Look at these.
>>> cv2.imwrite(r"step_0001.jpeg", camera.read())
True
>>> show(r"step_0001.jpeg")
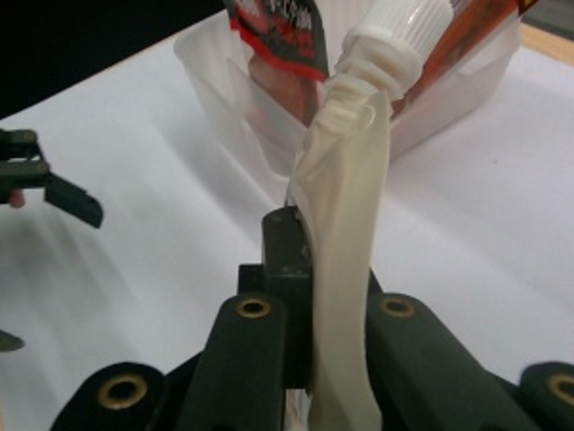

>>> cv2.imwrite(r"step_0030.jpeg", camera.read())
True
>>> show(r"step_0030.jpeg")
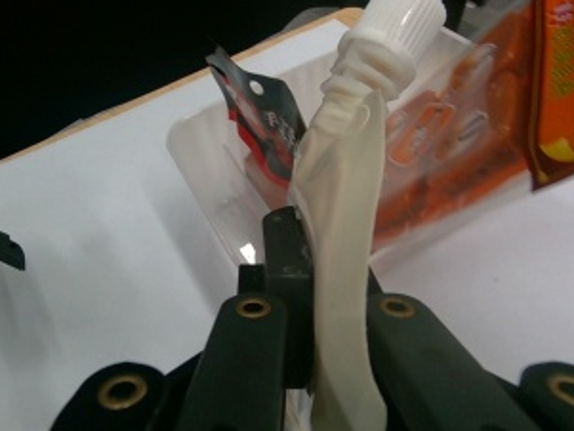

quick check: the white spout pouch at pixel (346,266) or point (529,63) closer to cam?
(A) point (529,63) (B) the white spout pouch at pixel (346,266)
(B)
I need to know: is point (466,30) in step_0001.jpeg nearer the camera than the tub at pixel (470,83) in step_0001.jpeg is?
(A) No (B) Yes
(B)
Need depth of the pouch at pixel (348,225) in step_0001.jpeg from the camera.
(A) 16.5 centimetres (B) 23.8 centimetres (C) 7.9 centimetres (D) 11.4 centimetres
(C)
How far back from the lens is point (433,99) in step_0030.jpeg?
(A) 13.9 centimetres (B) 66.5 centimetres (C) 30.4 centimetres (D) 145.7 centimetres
(C)
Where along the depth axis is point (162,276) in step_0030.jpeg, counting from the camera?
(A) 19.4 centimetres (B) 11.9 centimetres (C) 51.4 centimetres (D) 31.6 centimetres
(D)
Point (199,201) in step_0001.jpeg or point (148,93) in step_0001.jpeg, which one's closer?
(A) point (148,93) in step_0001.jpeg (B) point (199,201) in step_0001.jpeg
(B)
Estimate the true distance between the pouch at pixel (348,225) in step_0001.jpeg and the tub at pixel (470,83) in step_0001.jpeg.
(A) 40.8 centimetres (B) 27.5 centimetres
(B)
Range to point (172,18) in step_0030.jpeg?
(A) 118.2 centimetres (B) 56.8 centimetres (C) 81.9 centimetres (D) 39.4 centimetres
(A)
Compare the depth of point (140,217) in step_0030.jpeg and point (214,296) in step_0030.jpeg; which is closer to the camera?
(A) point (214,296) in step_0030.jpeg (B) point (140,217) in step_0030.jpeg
(A)
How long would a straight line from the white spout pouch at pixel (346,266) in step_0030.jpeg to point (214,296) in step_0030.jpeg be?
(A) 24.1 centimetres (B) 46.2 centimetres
(A)
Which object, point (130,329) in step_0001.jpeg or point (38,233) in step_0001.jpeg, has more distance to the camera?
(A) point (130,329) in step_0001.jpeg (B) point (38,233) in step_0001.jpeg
(B)
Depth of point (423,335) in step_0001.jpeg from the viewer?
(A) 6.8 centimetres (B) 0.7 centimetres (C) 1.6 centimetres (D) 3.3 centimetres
(A)
